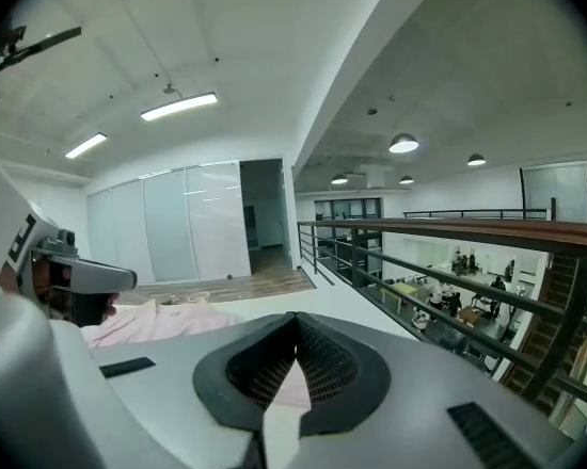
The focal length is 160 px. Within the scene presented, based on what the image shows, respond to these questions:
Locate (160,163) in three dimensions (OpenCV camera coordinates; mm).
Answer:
(-2934, -1569, 2813)

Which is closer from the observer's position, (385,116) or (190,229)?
(385,116)

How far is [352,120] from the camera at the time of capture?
7.753 ft

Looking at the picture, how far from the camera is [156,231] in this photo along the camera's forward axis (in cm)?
289.9

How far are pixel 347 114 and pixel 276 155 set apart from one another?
1602 mm

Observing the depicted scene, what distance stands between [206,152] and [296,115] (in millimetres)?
1990

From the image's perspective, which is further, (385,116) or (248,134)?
(248,134)

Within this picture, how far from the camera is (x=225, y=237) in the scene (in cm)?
317.7

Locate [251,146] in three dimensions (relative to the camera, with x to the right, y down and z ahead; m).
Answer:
(-0.891, -1.861, 3.115)

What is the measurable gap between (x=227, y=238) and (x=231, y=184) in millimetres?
1104

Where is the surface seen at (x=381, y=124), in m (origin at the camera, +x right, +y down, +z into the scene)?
(1.530, -1.926, 2.287)

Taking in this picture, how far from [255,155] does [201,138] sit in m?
1.291

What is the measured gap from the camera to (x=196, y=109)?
2383 mm

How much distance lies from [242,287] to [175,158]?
3.090 m

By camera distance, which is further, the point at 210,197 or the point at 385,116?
the point at 210,197

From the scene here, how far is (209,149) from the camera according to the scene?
2.987m

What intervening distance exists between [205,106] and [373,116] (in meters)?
3.013

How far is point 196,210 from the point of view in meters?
3.048

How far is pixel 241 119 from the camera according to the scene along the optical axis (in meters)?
2.736

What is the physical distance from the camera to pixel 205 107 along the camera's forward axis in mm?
2364

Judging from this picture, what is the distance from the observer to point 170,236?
2964 mm
